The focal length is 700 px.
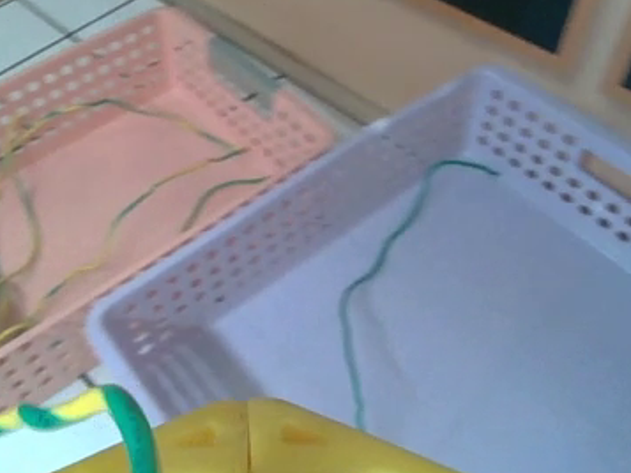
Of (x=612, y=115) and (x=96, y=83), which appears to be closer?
(x=612, y=115)

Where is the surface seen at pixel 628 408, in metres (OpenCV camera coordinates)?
(0.182, 0.100, 0.441)

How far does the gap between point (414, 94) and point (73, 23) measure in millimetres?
349

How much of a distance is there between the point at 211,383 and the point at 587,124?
11.62 inches

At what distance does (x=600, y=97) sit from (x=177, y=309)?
0.303m

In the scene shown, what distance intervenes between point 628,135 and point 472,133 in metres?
0.108

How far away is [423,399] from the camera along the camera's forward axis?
44.0 cm

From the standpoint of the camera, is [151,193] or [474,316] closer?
[474,316]

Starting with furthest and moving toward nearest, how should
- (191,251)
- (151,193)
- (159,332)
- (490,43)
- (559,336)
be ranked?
(151,193)
(490,43)
(559,336)
(159,332)
(191,251)

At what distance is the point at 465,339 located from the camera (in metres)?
0.465

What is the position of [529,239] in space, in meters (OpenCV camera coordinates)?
(0.149, 0.001, 0.513)

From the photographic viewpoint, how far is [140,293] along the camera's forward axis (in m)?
0.395

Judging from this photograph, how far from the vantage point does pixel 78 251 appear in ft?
1.630

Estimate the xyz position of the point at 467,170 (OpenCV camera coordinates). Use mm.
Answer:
(115, -52, 549)

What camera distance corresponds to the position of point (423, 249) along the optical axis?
506 millimetres

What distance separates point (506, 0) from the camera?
0.468m

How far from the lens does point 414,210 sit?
523 millimetres

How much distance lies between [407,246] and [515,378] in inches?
4.47

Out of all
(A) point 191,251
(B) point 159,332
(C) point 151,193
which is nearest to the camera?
(A) point 191,251

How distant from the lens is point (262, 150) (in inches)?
21.31

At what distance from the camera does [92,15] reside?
67.8cm

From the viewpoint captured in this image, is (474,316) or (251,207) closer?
(251,207)

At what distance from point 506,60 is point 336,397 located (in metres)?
0.260
